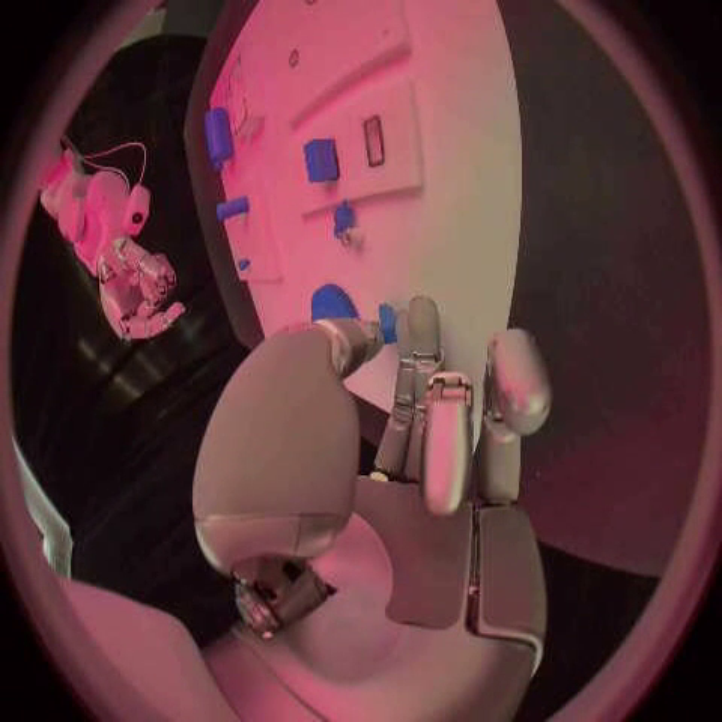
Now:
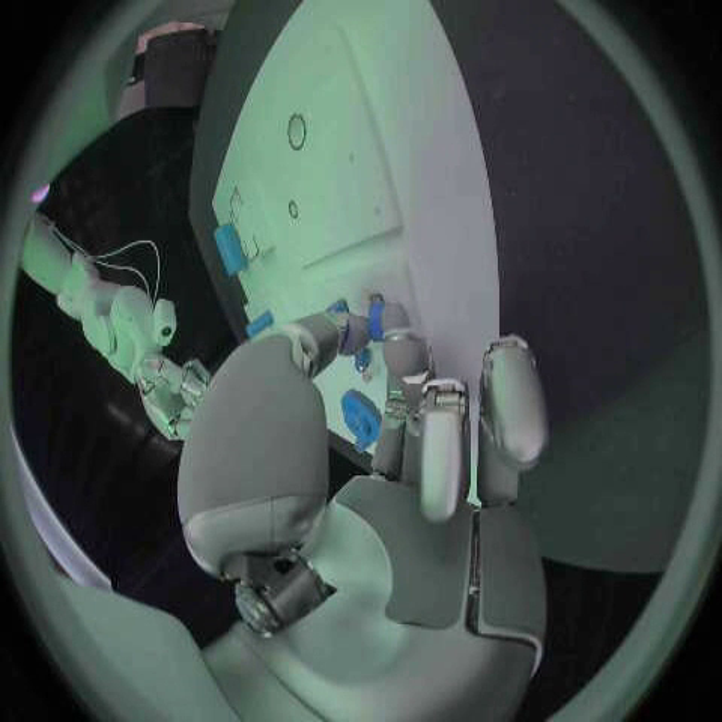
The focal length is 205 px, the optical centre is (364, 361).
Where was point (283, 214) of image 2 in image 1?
[282, 69]
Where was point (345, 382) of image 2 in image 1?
[319, 276]
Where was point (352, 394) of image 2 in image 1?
[326, 287]
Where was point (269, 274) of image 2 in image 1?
[254, 153]
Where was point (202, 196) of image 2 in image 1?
[199, 97]
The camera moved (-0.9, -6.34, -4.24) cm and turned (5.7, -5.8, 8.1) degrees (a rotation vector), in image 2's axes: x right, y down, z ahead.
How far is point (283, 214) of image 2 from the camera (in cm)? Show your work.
Same point in image 1: (282, 69)
Lens distortion: too large to triangulate
Depth ≈ 16.3 cm
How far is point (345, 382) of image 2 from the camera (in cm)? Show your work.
Same point in image 1: (319, 276)
Lens distortion: too large to triangulate
Depth ≈ 24.7 cm
